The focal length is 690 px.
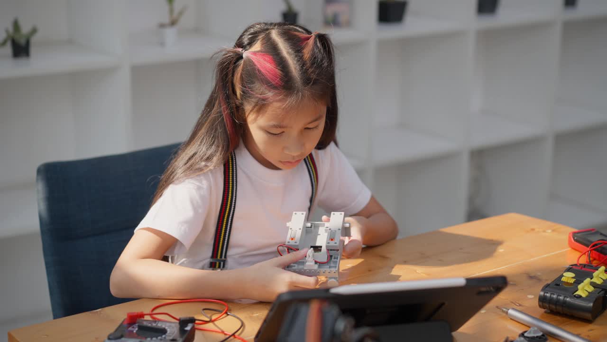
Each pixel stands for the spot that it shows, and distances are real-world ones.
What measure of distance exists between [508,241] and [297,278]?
1.96 feet

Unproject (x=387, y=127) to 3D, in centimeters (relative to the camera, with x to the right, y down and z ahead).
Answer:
(38, -20, 312)

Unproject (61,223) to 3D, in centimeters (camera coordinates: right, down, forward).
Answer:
(-50, 11, 144)

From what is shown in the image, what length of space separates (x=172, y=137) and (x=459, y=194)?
120cm

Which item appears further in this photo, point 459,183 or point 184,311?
point 459,183

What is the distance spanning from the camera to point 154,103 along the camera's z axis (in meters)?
2.54

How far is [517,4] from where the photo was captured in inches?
123

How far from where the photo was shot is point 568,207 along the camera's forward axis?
3428 mm

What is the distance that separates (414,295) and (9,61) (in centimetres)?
159

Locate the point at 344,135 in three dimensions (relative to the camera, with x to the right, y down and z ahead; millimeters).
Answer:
(158, -136, 2662)

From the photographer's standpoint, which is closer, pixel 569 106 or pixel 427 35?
pixel 427 35

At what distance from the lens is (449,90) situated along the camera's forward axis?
9.33 feet

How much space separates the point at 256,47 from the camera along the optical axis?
4.60 ft

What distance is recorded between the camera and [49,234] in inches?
56.2

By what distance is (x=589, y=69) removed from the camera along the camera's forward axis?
3367 mm

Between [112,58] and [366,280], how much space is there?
3.87 ft

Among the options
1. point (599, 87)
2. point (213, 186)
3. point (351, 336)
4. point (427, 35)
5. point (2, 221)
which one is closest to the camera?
point (351, 336)

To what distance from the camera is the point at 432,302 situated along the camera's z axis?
97 centimetres

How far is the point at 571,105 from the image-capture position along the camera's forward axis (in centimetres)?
346

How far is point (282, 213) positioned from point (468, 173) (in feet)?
6.35

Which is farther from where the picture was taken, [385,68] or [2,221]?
[385,68]

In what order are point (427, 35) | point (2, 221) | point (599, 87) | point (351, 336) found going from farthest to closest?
point (599, 87) > point (427, 35) > point (2, 221) > point (351, 336)

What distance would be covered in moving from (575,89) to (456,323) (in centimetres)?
272
